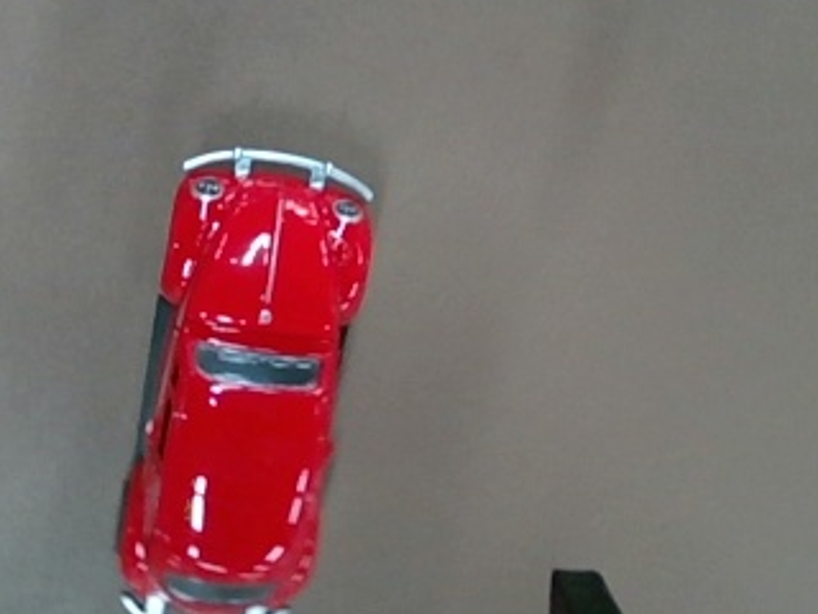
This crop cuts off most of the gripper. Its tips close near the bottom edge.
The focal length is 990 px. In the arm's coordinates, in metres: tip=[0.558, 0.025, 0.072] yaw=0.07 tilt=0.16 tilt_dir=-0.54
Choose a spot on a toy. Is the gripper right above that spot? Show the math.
Toy: at (244, 408)
Going straight down, the gripper lands at: (247, 474)
Gap right in the picture: about 0.000 m
Gap up in the picture: about 0.015 m
Picture right, in the arm's axes = (cos(yaw), sin(yaw)) = (cos(0.07), sin(0.07)) = (0.998, 0.070)
Picture up, in the arm's axes = (-sin(yaw), cos(yaw)) = (-0.070, 0.998)
Move = gap right * picture right + gap up * picture up = 0.000 * (0.998, 0.070) + 0.015 * (-0.070, 0.998) = (-0.001, 0.015) m
New position = tip + move = (0.558, 0.025) + (-0.001, 0.015) = (0.557, 0.040) m
Distance to move = sqrt((-0.001)^2 + 0.015^2) = 0.015 m
Lined up (within 0.02 m)? 0.015 < 0.02, so yes
